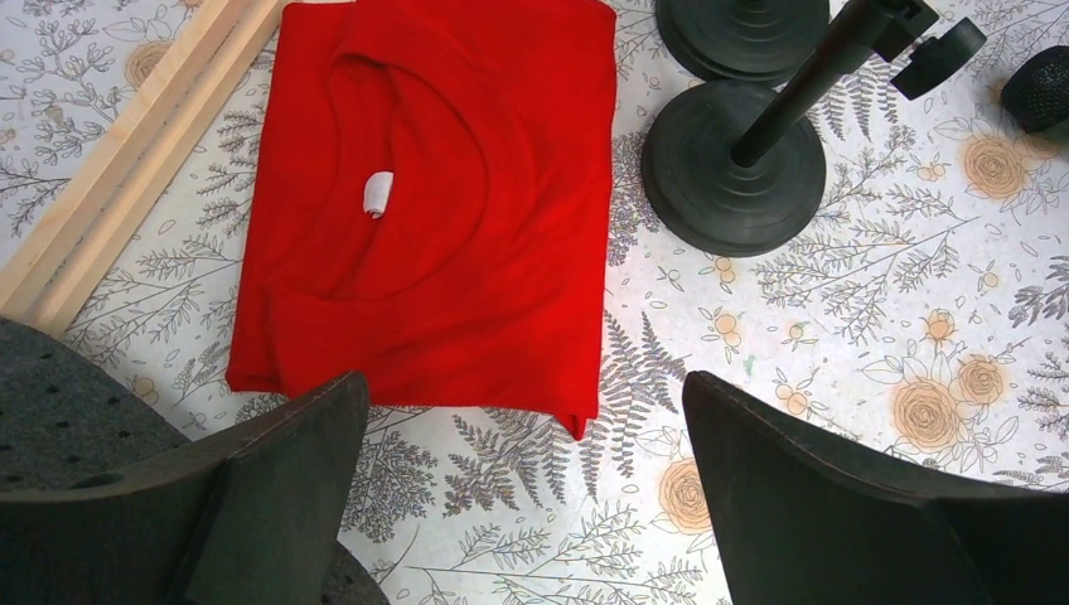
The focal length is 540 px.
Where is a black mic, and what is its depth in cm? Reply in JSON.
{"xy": [1036, 87], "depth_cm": 32.4}
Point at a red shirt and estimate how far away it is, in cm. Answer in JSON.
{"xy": [450, 93], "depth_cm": 30.3}
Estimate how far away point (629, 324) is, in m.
0.313
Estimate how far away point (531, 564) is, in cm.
28.6
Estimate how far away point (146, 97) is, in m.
0.279
